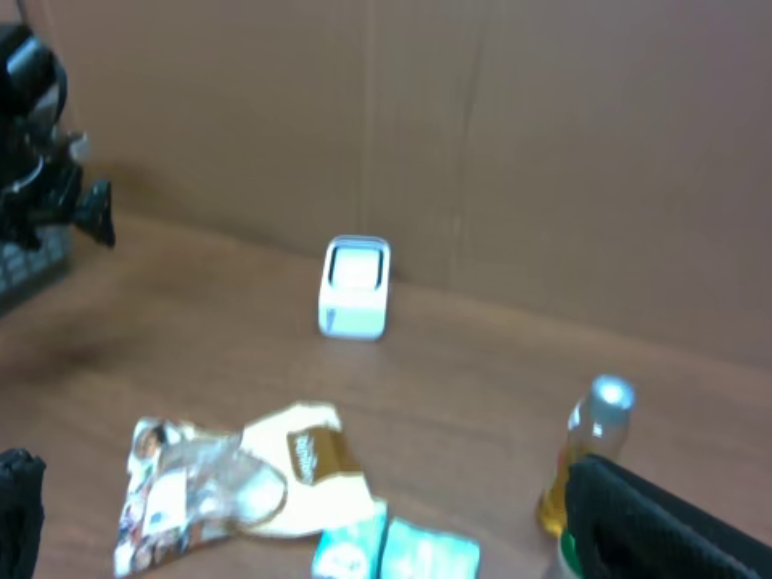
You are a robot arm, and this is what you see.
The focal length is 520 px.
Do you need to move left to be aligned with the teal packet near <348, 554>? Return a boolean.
false
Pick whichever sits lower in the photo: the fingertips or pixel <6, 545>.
pixel <6, 545>
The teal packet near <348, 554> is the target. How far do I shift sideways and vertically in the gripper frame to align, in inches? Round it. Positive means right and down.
1, 12
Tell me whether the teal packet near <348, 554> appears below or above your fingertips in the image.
below
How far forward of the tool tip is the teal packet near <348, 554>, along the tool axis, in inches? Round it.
9
